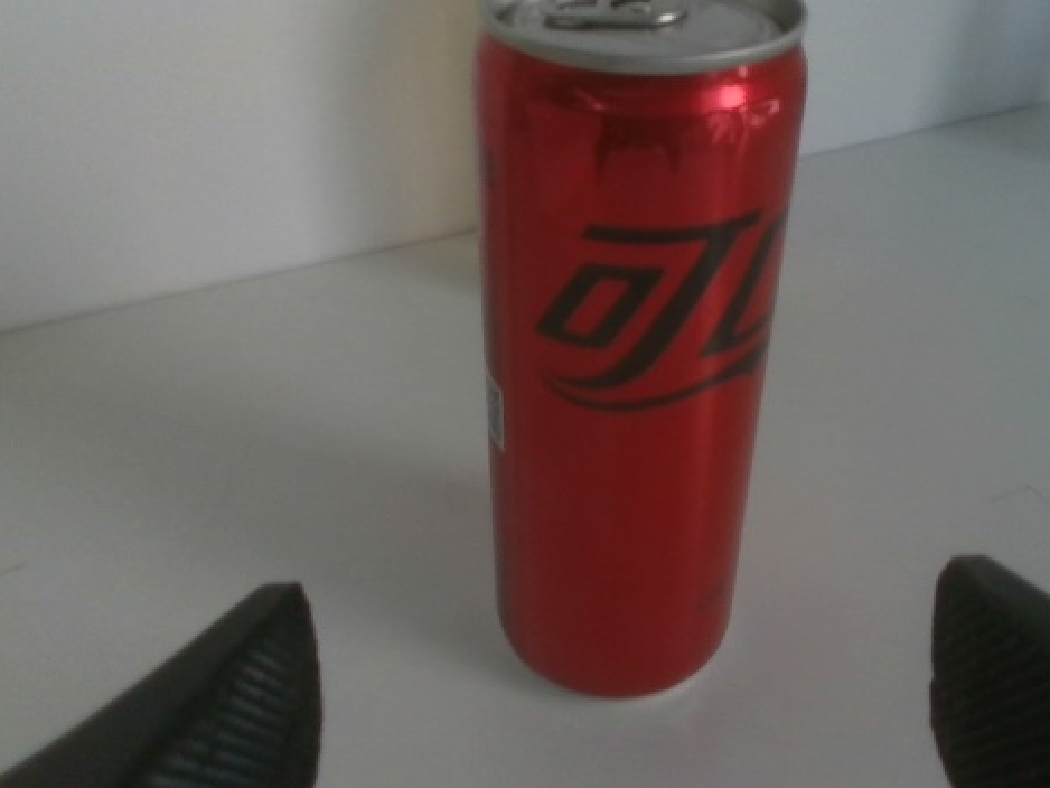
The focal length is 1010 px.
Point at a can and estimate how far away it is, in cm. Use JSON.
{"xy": [632, 319], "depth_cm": 17.5}
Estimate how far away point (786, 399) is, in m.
0.342
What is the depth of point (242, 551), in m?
0.279
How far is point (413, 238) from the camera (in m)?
0.411
